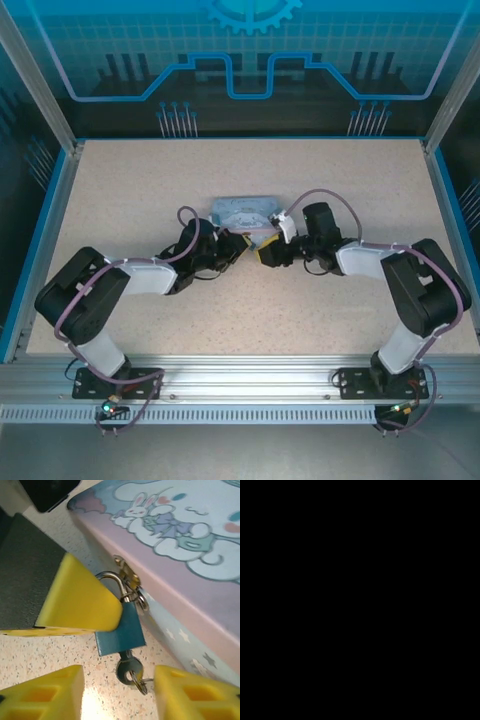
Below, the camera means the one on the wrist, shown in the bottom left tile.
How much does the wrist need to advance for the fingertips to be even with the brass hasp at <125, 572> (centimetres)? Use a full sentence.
In the gripper's forward direction, the gap from the tips to the brass hasp at <125, 572> measures 2.7 centimetres.
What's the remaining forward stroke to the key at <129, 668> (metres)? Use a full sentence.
The axial distance from the jaws to the key at <129, 668> is 0.013 metres.
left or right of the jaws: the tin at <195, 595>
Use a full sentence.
Measured against the claw, the tin at <195, 595> lies right.
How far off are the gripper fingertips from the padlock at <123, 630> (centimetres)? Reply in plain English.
Straight-line range from the fingertips to the padlock at <123, 630>: 2.1 centimetres.
